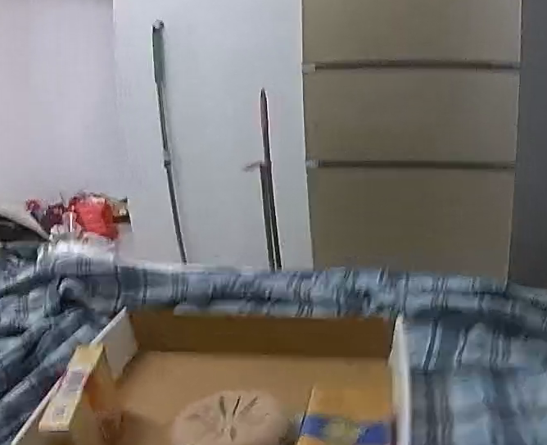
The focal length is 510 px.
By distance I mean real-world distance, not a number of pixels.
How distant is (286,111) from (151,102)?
0.556 meters

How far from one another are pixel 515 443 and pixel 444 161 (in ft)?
3.201

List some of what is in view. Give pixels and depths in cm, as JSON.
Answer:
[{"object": "round tan disc", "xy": [235, 420], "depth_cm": 30.4}, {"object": "gold refrigerator", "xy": [411, 23], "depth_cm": 109.5}, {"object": "gold-and-blue packet", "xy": [345, 437], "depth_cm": 26.8}]

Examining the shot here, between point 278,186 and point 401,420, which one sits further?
point 278,186

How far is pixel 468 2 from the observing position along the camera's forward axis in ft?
3.403

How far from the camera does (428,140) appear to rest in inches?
45.76

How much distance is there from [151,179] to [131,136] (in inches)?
7.85

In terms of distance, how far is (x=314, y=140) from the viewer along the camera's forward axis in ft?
4.115

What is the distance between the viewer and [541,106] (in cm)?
146.0

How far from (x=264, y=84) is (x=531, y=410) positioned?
1.601m

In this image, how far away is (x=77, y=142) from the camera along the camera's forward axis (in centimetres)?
330.5

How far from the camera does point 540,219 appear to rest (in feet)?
5.026

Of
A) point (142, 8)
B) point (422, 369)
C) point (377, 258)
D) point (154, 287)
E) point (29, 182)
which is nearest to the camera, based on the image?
point (422, 369)

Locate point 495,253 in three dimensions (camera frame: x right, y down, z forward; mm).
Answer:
(559, 71, 1185)

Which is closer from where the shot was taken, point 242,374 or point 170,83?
point 242,374

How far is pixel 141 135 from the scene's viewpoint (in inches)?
77.65

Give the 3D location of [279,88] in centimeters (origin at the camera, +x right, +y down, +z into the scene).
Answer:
(0.4, -46.8, 174.3)

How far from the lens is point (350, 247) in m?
1.307
